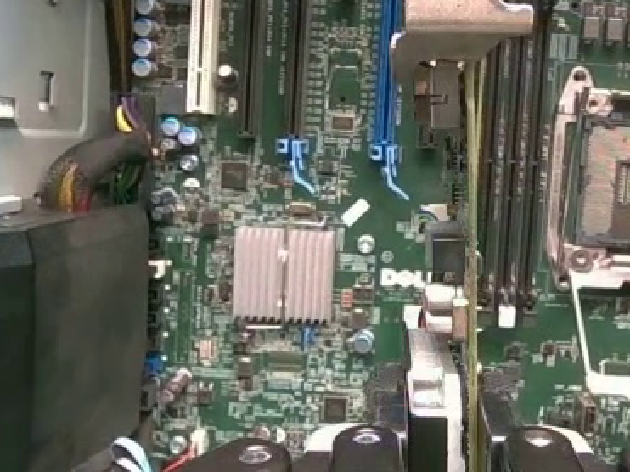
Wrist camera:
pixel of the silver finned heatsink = 286,272
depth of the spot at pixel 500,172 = 295 mm.
